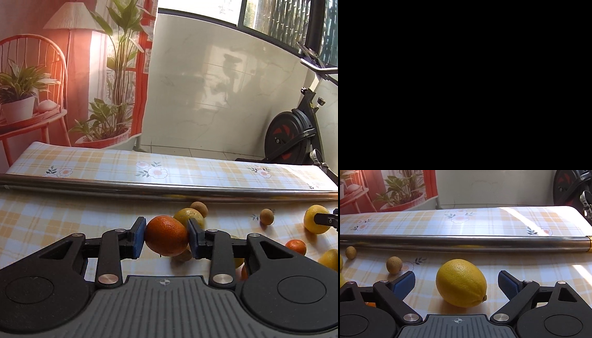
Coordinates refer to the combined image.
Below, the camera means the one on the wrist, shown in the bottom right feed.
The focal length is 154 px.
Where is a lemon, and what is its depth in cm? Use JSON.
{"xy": [461, 283], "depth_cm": 15.0}
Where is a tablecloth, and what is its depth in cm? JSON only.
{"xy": [504, 220], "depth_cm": 31.7}
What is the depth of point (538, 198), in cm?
123.6
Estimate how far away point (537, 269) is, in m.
0.206
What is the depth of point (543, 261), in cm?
21.5
